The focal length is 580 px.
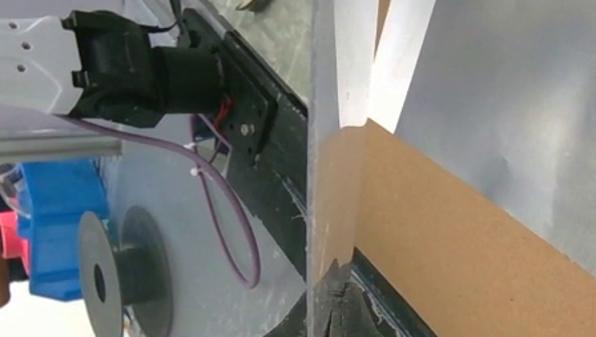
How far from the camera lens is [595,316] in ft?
0.879

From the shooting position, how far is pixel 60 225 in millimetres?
962

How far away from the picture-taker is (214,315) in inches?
26.11

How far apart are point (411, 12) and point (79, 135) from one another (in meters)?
0.643

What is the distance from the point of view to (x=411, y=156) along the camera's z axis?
37.2cm

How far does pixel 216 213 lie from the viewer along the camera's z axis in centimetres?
63.1

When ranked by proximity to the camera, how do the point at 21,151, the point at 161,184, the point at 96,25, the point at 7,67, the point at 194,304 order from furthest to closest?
the point at 21,151, the point at 161,184, the point at 194,304, the point at 96,25, the point at 7,67

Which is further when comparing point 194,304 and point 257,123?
point 194,304

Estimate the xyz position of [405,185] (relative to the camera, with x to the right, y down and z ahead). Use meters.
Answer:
(0.071, 0.012, 0.378)

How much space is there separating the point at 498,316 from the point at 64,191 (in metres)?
0.816

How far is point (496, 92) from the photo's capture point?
314 mm

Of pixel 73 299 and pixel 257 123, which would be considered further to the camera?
pixel 73 299

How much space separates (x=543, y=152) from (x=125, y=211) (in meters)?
0.731

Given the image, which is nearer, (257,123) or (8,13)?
(257,123)

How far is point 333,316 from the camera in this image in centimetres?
11.1

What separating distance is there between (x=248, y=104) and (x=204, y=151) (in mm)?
125

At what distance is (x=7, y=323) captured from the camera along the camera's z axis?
2.884 m

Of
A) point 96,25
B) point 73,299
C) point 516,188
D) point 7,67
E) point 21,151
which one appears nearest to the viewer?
point 516,188

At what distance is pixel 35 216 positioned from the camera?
0.940 metres

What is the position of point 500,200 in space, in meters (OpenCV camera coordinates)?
(0.114, 0.018, 0.315)

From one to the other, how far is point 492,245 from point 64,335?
296.4cm

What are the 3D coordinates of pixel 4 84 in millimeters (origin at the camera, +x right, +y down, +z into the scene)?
(-215, -61, 454)

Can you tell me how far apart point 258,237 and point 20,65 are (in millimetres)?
240
